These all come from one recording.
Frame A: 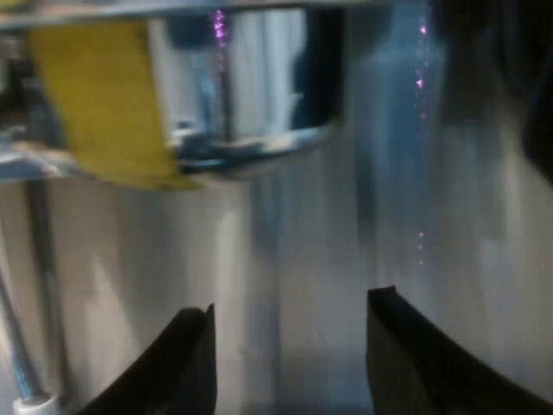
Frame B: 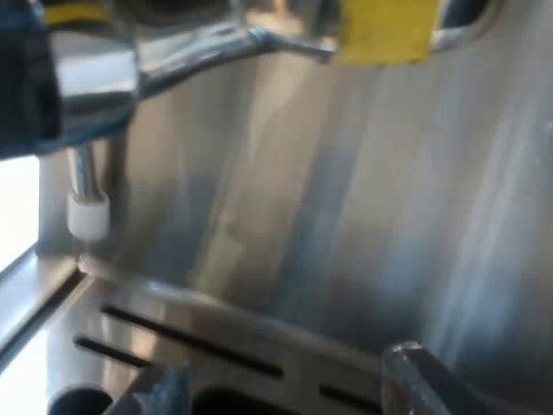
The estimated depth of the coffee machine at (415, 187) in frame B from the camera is 20 cm.
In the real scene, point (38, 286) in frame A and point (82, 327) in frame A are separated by 2 cm, point to point.
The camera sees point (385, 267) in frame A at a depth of 17 cm.
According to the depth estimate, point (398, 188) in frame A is 16 cm from the camera.
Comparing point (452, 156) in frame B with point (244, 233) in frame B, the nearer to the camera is point (452, 156) in frame B.
